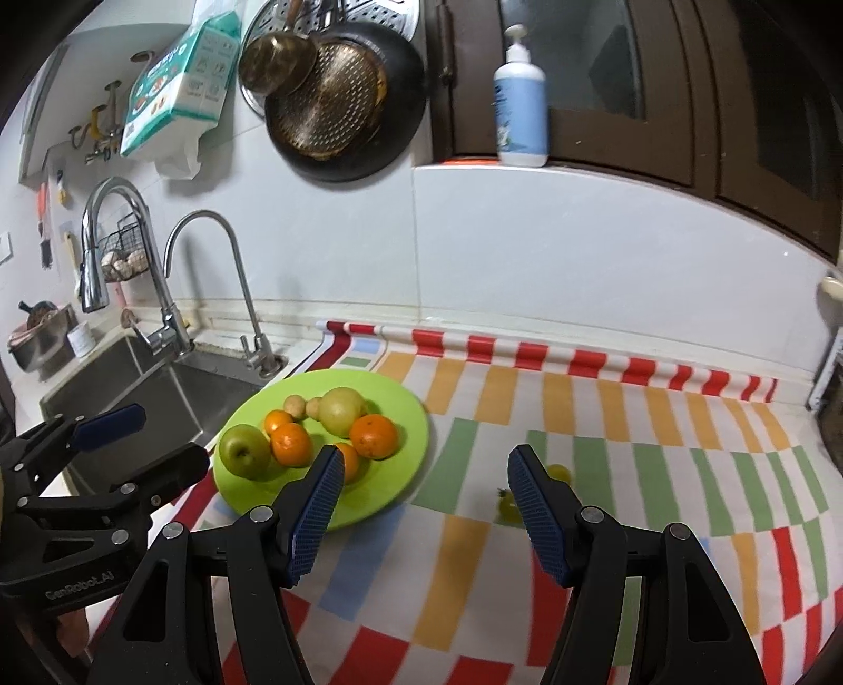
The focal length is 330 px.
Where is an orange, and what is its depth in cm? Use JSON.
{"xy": [373, 433], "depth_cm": 27.0}
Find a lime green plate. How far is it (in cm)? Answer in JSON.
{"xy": [382, 481], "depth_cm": 25.8}
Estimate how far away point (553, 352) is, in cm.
37.8
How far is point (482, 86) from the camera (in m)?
0.303
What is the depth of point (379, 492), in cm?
24.7
